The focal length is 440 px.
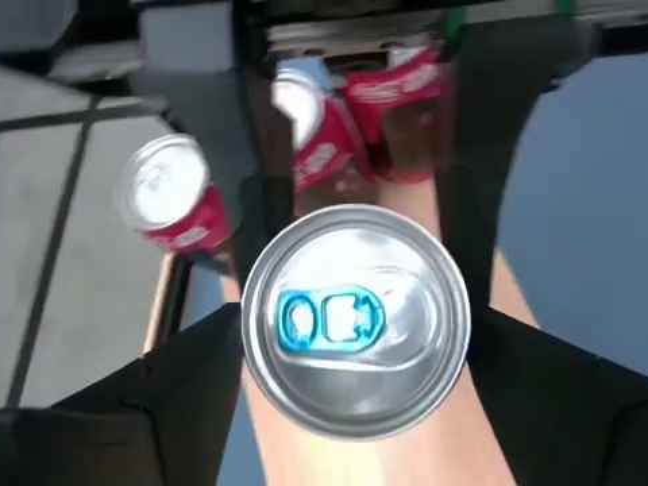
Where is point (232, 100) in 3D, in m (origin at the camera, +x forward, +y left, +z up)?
(0.117, 0.025, 0.038)

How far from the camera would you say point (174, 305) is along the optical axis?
1.728 ft

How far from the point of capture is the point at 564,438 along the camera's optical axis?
70mm

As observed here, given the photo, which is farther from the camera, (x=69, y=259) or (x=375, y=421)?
(x=69, y=259)

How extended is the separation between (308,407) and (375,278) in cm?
3.3

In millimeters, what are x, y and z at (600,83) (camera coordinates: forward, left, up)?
(445, -279, 162)

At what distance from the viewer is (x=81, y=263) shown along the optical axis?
5.470ft

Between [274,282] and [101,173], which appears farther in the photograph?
[101,173]

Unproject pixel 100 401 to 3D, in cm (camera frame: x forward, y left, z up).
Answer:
(5.9, 3.1, -2.2)

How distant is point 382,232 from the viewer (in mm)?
103

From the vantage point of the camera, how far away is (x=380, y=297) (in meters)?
0.101

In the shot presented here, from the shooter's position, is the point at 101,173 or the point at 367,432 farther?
the point at 101,173

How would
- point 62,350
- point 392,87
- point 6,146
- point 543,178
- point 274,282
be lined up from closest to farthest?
point 274,282, point 392,87, point 543,178, point 62,350, point 6,146

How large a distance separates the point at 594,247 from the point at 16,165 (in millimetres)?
2311

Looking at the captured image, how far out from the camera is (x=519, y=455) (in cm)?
8.3

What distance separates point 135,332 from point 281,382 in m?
1.557

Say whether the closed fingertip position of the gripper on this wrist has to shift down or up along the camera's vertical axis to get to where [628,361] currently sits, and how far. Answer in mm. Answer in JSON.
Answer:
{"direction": "down", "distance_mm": 83}

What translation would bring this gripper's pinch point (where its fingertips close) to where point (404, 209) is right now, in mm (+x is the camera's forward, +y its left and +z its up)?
(199, -48, 43)

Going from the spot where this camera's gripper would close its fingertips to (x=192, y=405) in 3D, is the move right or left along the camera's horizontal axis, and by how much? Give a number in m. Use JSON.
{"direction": "left", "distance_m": 0.029}

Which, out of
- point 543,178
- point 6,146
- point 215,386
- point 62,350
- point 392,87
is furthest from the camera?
point 6,146

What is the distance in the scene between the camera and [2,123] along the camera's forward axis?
2.085 metres

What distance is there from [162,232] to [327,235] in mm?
152

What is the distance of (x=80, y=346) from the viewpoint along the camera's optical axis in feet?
5.037

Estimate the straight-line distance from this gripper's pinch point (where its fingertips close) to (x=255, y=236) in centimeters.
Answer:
3.9

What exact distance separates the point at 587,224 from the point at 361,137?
280 mm

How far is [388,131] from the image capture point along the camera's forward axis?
0.253 m

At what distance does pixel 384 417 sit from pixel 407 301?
26 millimetres
